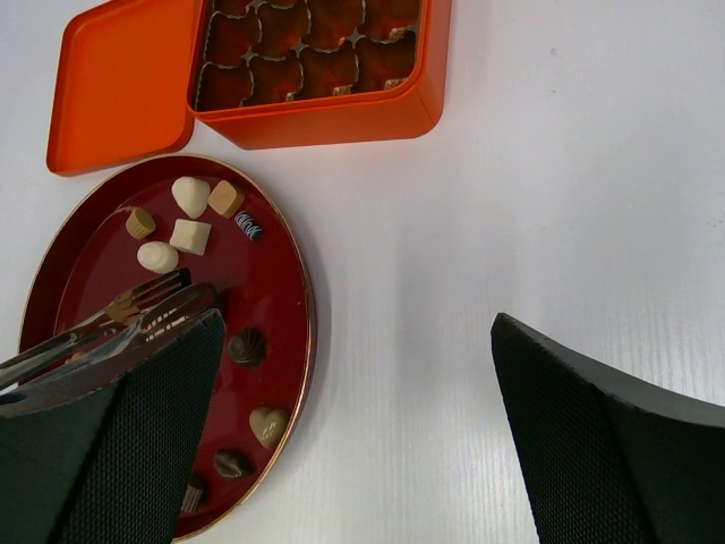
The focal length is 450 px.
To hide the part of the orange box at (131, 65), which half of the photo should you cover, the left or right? left
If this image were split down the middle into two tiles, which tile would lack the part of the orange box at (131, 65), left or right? right
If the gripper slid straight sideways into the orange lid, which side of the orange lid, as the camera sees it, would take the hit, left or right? right
